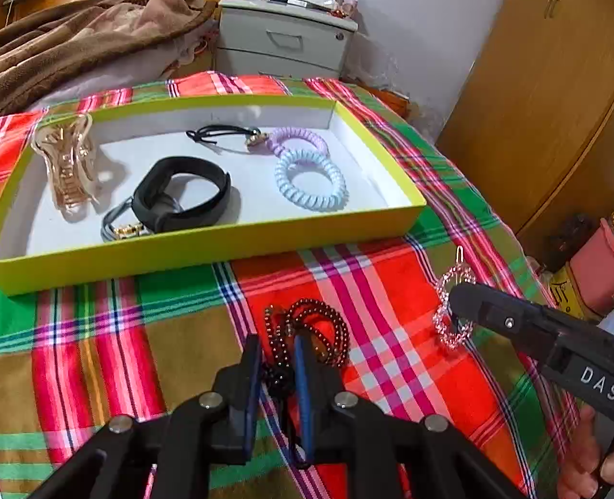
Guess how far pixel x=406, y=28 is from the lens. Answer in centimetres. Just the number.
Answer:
97.2
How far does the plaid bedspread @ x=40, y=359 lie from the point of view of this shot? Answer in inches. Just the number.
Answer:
3.6
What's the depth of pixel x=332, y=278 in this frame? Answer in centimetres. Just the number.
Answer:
17.1
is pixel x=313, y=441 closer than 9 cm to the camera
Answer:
yes
